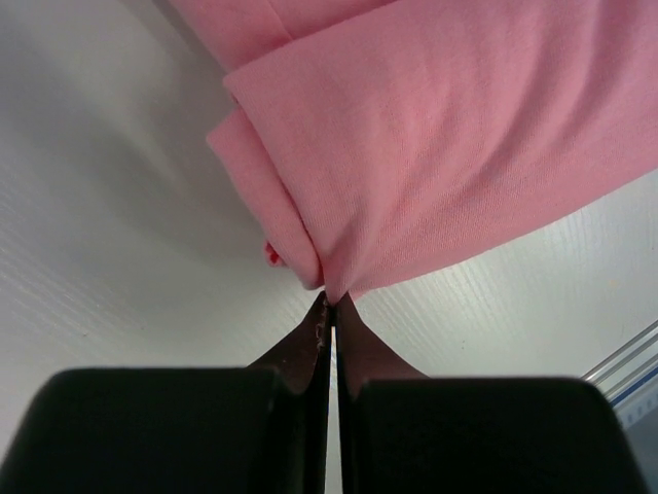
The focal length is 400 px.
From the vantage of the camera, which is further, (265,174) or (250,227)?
(250,227)

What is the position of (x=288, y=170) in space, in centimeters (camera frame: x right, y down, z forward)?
(-1.3, -2.2, 11.2)

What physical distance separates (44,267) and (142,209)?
0.037 metres

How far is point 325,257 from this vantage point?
125 millimetres

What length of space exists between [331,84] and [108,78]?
64mm

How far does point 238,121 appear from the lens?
0.360 ft

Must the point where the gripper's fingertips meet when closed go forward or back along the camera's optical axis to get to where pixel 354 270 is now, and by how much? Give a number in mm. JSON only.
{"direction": "back", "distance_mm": 23}

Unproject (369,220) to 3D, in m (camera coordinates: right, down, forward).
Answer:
(0.010, -0.008, 0.120)

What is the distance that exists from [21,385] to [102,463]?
0.158m

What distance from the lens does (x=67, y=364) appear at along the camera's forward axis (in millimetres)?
151

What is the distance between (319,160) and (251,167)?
0.019 m

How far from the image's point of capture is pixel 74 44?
4.24 inches

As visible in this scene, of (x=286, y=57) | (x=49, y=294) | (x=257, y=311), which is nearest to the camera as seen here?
(x=286, y=57)

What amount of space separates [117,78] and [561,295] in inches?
9.90

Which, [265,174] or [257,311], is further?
[257,311]

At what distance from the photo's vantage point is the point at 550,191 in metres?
0.136

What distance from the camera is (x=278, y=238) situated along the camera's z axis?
120 millimetres

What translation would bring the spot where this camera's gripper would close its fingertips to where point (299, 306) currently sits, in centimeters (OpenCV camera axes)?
(-1.4, 0.6, 2.7)

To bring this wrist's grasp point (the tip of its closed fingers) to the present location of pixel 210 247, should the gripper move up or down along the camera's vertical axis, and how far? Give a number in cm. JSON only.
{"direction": "up", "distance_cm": 1.9}

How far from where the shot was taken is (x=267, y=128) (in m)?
0.108

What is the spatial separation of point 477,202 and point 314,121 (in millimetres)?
59

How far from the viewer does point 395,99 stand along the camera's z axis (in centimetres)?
11.1

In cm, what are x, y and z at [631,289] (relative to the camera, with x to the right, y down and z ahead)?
(20.2, 2.8, 27.1)

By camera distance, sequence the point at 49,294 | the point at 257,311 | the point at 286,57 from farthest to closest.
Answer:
the point at 257,311 → the point at 49,294 → the point at 286,57

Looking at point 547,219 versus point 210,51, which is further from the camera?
point 547,219

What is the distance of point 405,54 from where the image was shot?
0.110 meters

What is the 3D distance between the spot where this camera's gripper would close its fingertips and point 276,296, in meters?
0.031
